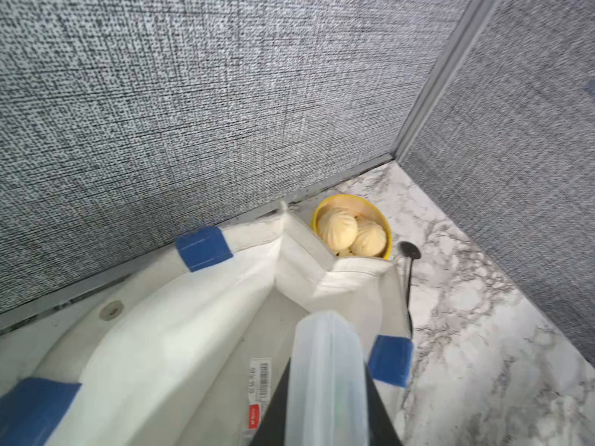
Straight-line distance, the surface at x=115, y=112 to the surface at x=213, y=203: 8.0 inches.
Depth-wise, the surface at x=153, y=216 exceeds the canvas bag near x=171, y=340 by 5.7 inches.
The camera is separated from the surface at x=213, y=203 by 18.7 inches.
